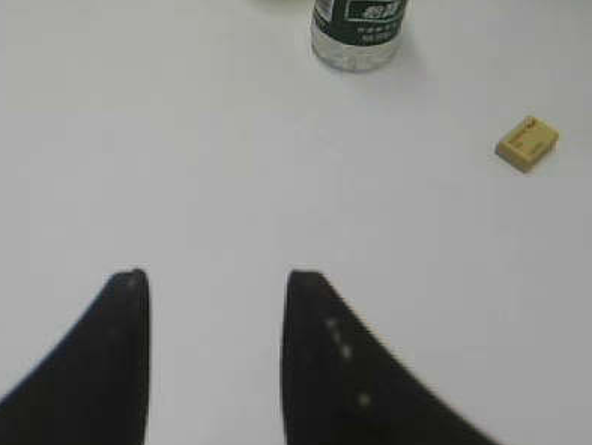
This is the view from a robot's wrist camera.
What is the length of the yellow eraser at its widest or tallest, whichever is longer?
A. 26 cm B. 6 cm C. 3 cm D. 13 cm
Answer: C. 3 cm
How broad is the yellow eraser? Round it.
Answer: 2 cm
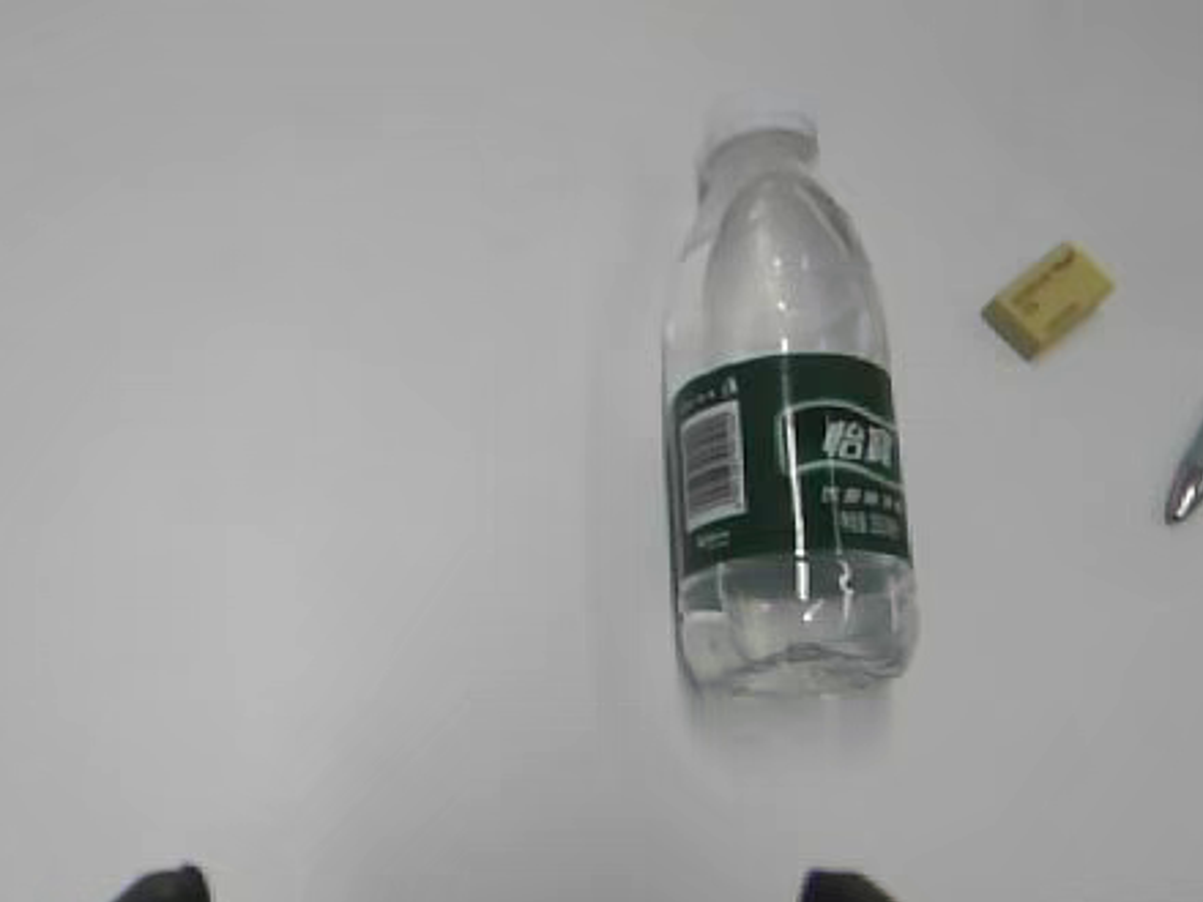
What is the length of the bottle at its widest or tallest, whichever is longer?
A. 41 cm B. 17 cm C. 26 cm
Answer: B. 17 cm
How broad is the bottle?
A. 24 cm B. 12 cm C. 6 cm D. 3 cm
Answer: C. 6 cm
